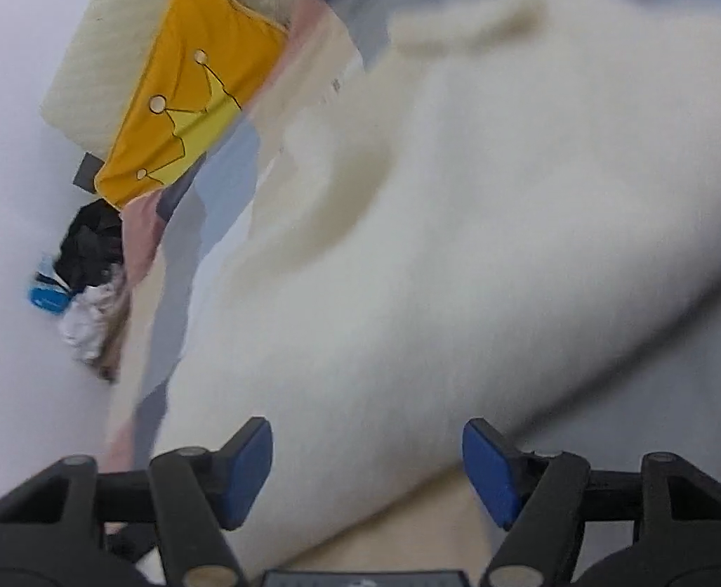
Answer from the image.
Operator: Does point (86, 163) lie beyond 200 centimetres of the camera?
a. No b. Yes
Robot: a. No
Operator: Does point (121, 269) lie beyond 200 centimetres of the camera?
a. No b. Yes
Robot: a. No
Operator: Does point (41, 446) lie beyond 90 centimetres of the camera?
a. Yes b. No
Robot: a. Yes
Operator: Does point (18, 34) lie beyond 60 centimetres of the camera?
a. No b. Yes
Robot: b. Yes
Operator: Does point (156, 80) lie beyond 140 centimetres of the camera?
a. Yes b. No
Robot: b. No
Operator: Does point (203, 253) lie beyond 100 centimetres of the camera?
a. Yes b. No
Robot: b. No
